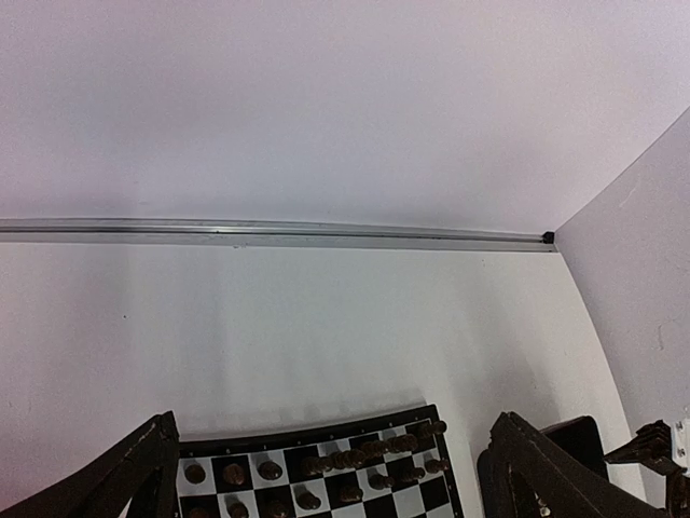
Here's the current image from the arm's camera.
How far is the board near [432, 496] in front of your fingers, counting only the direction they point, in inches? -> The board near [432, 496]: 4.3 in.
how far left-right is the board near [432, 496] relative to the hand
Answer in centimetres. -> 9.8 cm right, approximately.
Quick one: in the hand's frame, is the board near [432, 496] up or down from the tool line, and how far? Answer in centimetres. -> Move the gripper 26.2 cm down.
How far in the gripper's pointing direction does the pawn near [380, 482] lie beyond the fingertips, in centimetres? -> Roughly 10.8 cm.
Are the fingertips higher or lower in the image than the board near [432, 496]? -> The fingertips are higher in the image.
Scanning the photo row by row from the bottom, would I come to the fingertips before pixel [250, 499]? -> No.
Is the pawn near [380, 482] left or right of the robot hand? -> The answer is right.
